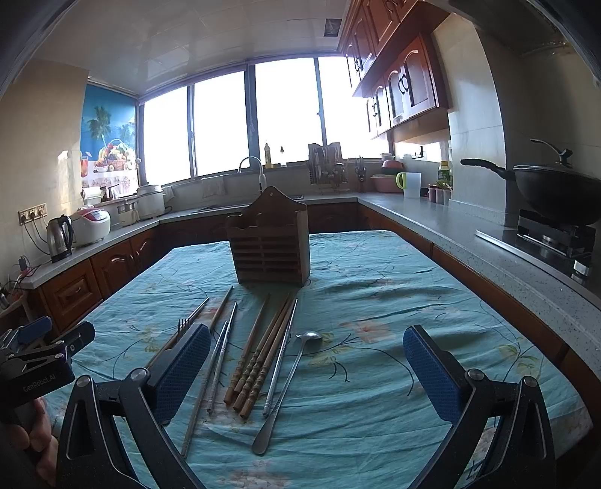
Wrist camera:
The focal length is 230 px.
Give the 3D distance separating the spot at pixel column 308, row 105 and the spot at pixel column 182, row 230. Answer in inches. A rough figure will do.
roughly 62 inches
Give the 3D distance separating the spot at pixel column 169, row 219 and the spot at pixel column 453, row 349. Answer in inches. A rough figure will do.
roughly 68 inches
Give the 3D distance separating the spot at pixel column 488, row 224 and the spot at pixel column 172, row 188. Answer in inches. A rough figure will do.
roughly 93 inches
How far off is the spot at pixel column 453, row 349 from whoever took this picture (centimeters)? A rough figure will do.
roughly 22 centimeters
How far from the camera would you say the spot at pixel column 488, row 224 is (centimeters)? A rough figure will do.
roughly 56 centimeters
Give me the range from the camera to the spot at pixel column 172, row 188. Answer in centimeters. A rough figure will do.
roughly 190 centimeters
